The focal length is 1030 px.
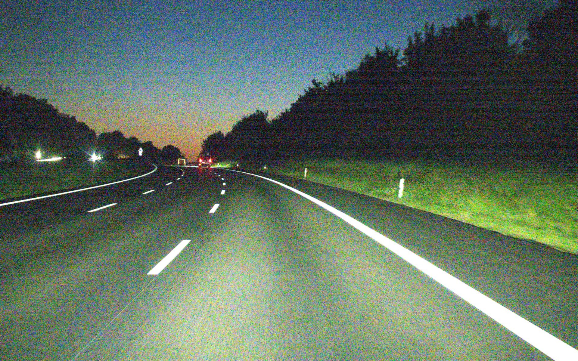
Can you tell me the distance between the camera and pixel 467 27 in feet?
208

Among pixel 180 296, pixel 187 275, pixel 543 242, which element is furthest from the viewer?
pixel 543 242

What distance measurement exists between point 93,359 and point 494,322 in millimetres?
4078

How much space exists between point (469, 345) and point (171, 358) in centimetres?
262

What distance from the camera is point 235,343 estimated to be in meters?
8.74

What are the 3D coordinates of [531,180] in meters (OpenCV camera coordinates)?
(8.22, 0.11, 34.68)

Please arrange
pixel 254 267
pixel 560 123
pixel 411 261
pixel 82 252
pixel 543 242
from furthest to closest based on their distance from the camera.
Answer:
pixel 560 123 > pixel 543 242 > pixel 82 252 > pixel 411 261 > pixel 254 267

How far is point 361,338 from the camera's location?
905 centimetres

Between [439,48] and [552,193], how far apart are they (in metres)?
40.7

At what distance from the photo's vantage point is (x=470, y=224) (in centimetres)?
2541

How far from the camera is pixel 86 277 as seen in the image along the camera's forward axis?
13.9 m

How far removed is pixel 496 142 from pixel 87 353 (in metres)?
34.6

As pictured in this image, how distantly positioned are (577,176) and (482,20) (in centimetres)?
3647

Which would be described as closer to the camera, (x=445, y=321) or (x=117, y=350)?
(x=117, y=350)

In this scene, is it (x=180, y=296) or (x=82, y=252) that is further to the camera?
(x=82, y=252)

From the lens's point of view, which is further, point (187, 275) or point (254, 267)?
point (254, 267)

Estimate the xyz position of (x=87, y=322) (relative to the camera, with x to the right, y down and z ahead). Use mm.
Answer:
(-1903, 1377, 9847)

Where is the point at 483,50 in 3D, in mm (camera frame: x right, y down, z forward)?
(11583, -7440, 60937)

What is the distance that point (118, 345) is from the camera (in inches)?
337

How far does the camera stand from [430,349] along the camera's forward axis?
8592 mm

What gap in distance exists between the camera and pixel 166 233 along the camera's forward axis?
22.2 metres

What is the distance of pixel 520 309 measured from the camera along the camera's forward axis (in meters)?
10.8

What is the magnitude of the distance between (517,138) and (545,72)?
270cm
